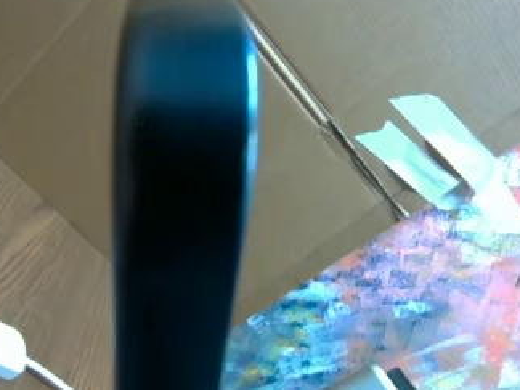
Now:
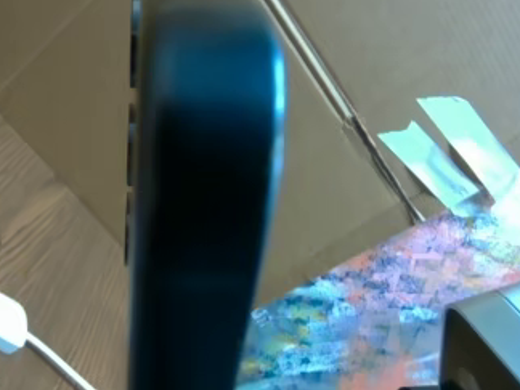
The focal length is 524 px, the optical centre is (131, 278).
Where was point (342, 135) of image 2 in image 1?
[320, 139]
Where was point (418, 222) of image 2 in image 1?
[403, 218]
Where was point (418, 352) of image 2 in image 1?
[415, 346]
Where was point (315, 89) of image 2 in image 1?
[290, 97]
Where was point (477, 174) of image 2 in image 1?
[455, 166]
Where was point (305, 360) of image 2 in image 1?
[306, 362]
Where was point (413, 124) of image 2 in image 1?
[388, 124]
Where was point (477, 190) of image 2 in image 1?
[457, 182]
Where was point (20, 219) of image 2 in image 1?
[11, 246]
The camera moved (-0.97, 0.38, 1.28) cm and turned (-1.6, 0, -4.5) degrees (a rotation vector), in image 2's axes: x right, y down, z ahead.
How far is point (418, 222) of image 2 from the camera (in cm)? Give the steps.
In image 1: (403, 218)
Lens distortion: small
Without the rotation = (403, 218) rotated by (1.6, 0, 4.5) degrees = (408, 225)
Disparity in x = 408 − 418 = -10 px
Pixels from centre = 408 − 131 = 277 px
Depth = (focal length × move right − pixels from centre × move ahead) / disparity = (524 × (-0.97) − 277 × 1.28) / (-10) = (-508.28 − 354.56) / (-10) = -862.84 / (-10) = 86.3 cm
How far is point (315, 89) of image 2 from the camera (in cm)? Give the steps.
In image 1: (290, 97)
Lens distortion: small
Without the rotation = (290, 97) rotated by (1.6, 0, 4.5) degrees = (306, 94)
Disparity in x = 306 − 315 = -9 px, too small to triangulate
Estimated depth ≈ 78.8 cm
